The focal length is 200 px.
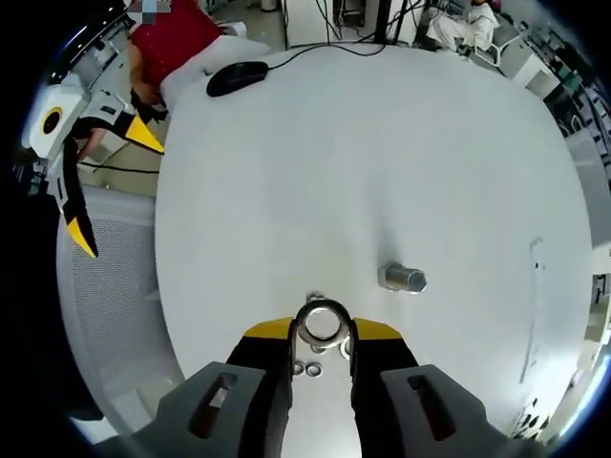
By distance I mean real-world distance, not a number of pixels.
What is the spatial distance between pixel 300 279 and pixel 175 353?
0.225 metres

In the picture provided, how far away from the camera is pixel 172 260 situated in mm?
224

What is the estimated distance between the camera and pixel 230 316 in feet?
0.678

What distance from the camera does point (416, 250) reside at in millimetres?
201

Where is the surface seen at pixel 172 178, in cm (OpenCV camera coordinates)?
(-21.1, -8.1, 24.3)

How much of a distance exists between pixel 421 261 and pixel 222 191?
247mm

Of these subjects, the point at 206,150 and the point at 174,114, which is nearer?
the point at 206,150

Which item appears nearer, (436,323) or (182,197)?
(436,323)

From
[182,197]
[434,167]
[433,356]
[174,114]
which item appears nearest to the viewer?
[433,356]

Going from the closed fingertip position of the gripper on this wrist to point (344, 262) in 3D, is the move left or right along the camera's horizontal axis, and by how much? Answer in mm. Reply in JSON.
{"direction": "right", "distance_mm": 28}

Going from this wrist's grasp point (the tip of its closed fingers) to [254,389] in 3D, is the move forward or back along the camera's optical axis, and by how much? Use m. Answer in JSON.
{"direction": "back", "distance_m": 0.080}

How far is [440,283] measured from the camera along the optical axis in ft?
0.633

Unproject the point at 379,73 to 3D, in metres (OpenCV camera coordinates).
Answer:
(0.110, -0.264, 0.246)

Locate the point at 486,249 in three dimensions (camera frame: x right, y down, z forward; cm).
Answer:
(22.6, 2.1, 19.2)

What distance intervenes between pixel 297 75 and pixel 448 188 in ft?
0.923

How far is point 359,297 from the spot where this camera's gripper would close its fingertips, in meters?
0.086

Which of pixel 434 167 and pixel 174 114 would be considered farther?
pixel 174 114

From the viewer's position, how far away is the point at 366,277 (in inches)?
7.95

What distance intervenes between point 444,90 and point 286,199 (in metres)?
0.341

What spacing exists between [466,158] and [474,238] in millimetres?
114

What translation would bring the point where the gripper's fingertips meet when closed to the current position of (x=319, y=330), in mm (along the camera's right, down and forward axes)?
(3, 41, 72)

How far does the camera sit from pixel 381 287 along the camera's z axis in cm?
19.9

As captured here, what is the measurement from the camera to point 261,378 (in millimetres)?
52

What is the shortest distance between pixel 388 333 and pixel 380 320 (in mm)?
124

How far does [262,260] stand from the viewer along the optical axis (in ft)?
0.700

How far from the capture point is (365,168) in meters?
0.220

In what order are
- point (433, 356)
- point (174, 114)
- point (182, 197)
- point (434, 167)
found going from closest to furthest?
point (433, 356) < point (434, 167) < point (182, 197) < point (174, 114)
